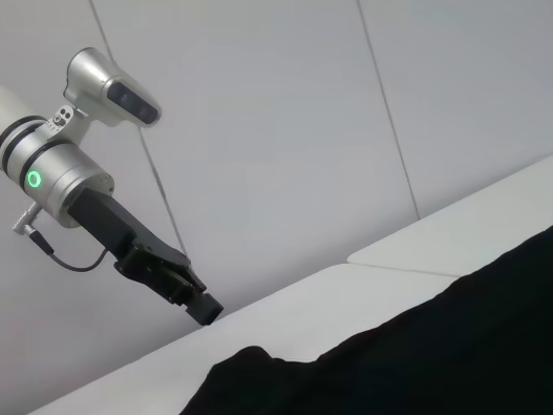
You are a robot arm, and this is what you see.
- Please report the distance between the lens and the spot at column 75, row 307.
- 84.7 cm.
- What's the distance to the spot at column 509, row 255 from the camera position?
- 71.7 cm.
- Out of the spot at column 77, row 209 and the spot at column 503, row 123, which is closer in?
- The spot at column 77, row 209.
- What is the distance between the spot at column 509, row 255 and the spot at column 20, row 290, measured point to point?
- 60.0 cm.
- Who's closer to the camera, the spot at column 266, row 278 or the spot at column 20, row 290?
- The spot at column 20, row 290.
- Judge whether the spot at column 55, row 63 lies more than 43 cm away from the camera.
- Yes.
